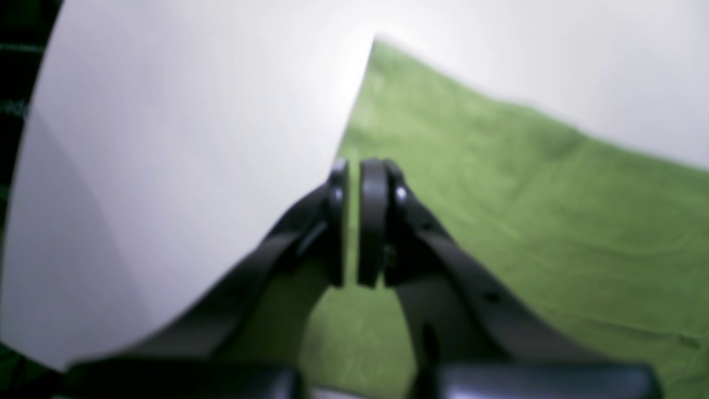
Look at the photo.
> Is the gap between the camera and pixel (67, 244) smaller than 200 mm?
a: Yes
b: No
b
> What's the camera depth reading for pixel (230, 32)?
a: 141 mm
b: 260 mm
b
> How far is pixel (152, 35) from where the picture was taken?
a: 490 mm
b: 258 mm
b
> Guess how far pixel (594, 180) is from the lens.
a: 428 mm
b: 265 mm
b
